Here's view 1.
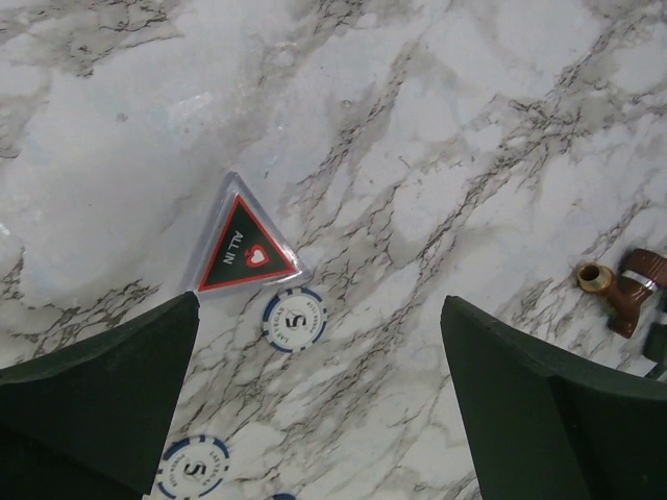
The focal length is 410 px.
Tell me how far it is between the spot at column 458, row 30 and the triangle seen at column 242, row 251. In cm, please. approximately 19.0 cm
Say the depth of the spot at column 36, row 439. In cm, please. approximately 7.0 cm
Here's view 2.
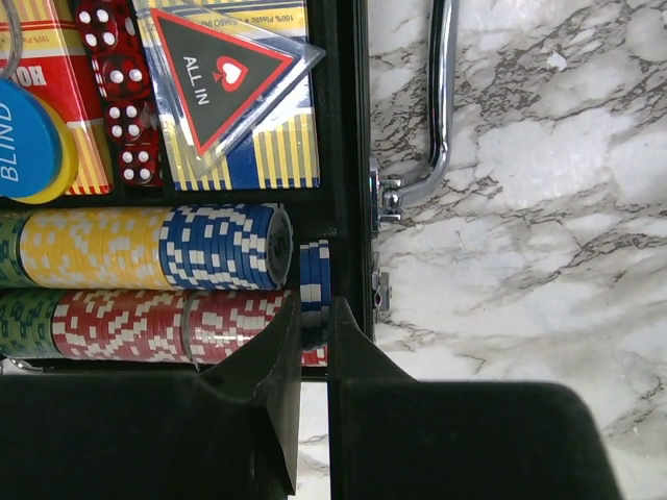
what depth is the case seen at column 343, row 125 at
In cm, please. approximately 15.3 cm
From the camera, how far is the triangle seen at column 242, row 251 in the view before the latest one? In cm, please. approximately 21.1 cm
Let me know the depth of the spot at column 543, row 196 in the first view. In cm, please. approximately 31.8 cm
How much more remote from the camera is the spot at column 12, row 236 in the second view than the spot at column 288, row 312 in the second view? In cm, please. approximately 6.1 cm
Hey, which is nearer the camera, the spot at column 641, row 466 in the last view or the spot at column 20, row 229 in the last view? the spot at column 20, row 229 in the last view
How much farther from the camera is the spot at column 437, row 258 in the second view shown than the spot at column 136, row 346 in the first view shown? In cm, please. 10.9 cm
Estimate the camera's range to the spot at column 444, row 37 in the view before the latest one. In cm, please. approximately 24.8 cm
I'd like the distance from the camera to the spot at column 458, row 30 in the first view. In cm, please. approximately 25.2 cm
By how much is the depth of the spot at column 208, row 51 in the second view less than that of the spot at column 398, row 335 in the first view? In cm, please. 13.5 cm
